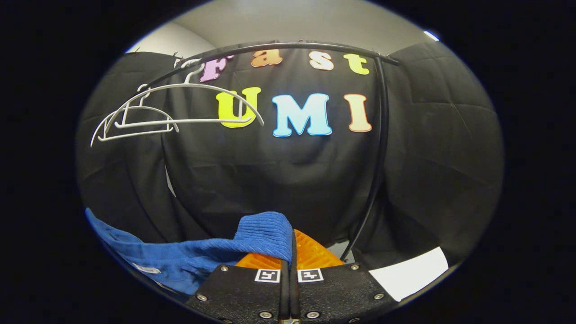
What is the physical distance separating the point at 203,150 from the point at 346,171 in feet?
3.458

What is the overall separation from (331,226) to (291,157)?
2.490 feet

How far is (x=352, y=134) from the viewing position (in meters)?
0.960

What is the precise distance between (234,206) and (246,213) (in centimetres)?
10.3

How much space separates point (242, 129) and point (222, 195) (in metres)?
0.551

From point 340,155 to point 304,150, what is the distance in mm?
268

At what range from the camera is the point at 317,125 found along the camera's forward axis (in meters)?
0.932

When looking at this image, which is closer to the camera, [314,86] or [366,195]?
[314,86]

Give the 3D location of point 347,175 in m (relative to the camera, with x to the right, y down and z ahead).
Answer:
(0.432, 0.084, 1.009)

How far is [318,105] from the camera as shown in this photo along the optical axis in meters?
0.907

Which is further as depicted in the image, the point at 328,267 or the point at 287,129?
the point at 287,129

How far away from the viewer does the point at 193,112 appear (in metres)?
0.869

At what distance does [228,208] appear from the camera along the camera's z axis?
956 mm

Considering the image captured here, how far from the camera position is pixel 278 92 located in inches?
35.80

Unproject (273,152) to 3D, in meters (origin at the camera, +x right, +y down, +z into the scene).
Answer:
(-0.103, -0.097, 0.944)

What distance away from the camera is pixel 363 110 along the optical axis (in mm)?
898

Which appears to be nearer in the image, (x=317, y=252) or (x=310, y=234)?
(x=317, y=252)

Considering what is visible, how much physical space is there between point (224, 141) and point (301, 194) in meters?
0.675

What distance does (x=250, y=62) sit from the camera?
2.766ft

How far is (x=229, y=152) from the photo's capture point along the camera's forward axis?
0.922 meters

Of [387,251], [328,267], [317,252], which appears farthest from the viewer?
[387,251]

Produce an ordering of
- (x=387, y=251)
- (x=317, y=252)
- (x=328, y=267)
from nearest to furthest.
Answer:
(x=328, y=267)
(x=317, y=252)
(x=387, y=251)

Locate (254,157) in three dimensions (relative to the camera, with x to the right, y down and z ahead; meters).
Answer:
(-0.230, -0.057, 0.937)
